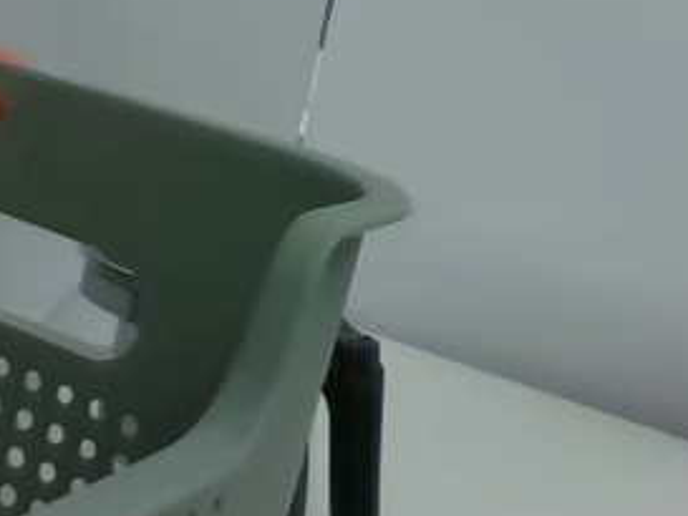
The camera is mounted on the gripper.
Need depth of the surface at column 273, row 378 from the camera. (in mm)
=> Estimated at 253 mm.
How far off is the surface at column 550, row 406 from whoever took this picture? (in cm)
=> Estimated at 88.0 cm.
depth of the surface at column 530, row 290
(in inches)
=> About 36.6 in from the camera.
